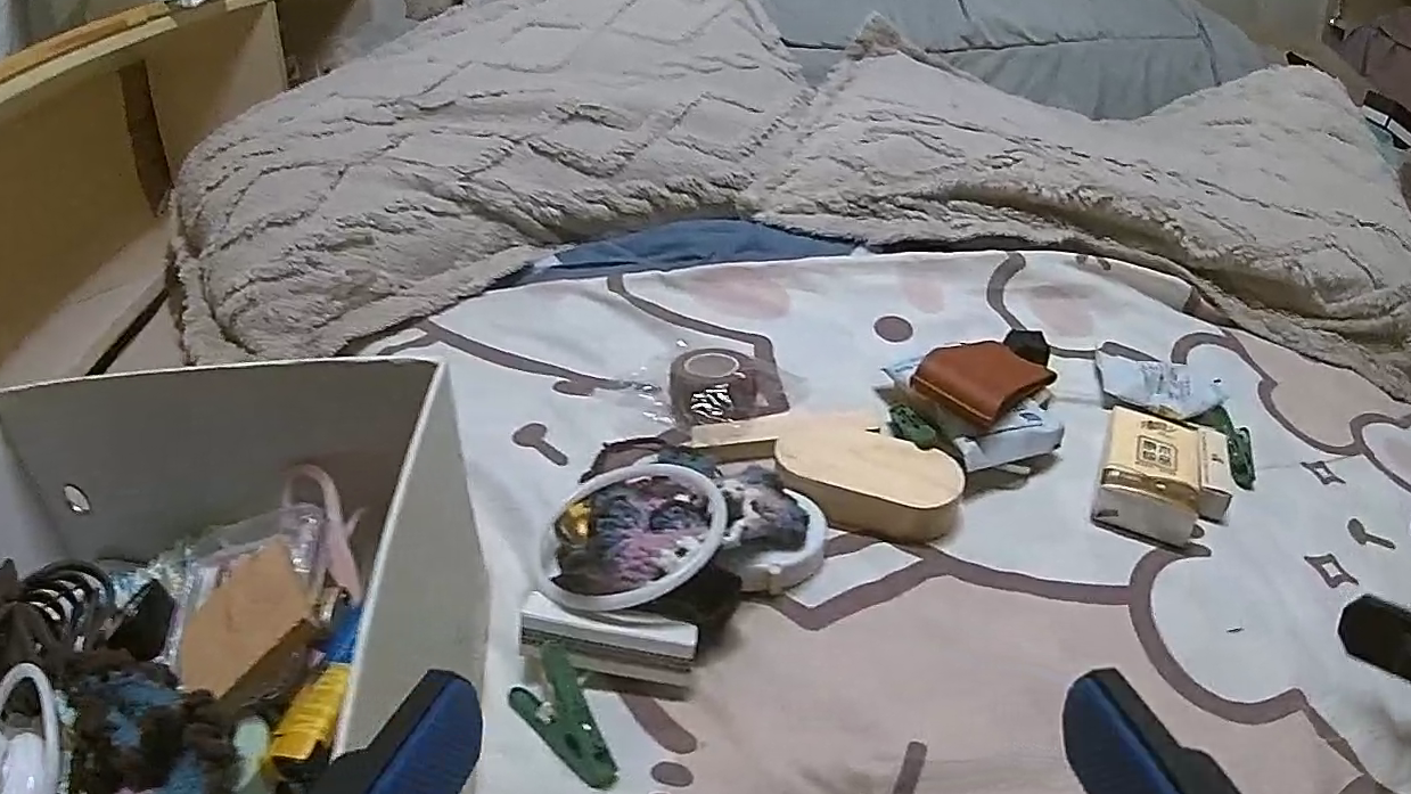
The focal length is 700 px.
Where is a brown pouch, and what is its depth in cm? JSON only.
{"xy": [985, 377], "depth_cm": 33.9}
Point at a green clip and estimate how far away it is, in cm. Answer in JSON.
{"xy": [560, 717], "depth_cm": 22.8}
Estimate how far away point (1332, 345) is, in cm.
43.5
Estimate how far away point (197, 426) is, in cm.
20.9
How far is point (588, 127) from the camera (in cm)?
54.4
